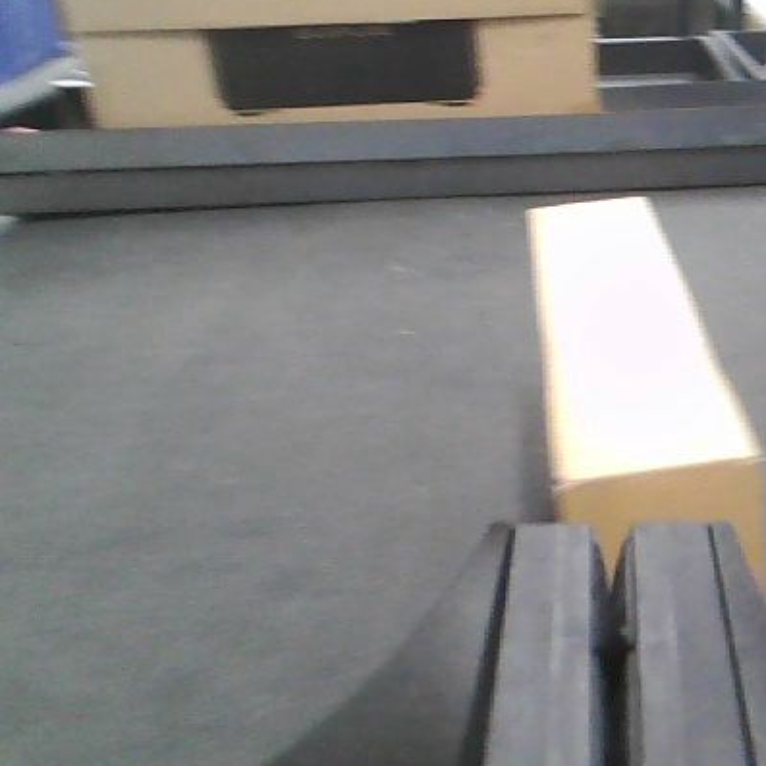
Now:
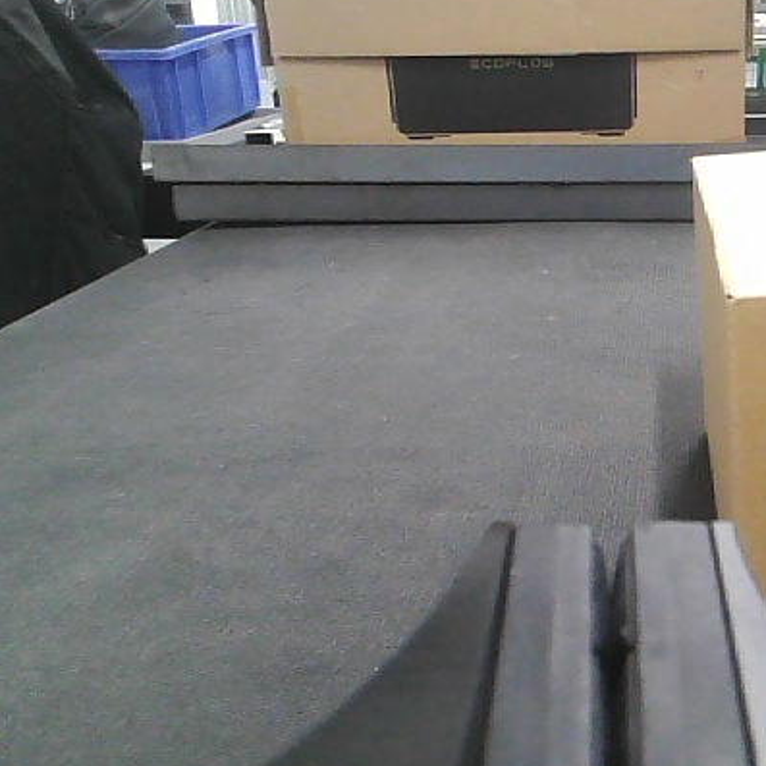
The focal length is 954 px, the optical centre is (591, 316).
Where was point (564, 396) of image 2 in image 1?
[423, 435]
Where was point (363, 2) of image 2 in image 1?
out of view
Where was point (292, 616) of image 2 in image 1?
[141, 757]
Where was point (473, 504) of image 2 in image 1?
[331, 587]
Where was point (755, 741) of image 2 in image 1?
on the gripper
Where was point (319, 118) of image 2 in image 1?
[132, 96]
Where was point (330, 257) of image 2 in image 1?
[161, 259]
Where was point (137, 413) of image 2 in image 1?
out of view
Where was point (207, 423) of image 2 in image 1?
[32, 500]
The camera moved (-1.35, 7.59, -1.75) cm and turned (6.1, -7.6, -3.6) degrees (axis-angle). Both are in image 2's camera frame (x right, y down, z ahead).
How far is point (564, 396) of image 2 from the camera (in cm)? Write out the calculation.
Match in image 1: (423, 435)
Lens distortion: small
Without the rotation = (423, 435) rotated by (-6.1, 7.6, 3.6) degrees = (539, 530)
Disparity in y = 530 - 396 = 134 px
Pixels from centre = 530 - 316 = 214 px
Depth = (focal length * move down - pixels from centre * move ahead) / disparity = (954 * 7.59 - 214 * (-1.75)) / 134 = (7240.86 - (-374.5)) / 134 = 7615.36 / 134 = 56.8 cm
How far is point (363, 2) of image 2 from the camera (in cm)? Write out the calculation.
Match in image 1: out of view, so can't triangulate
Depth ~ 92.7 cm
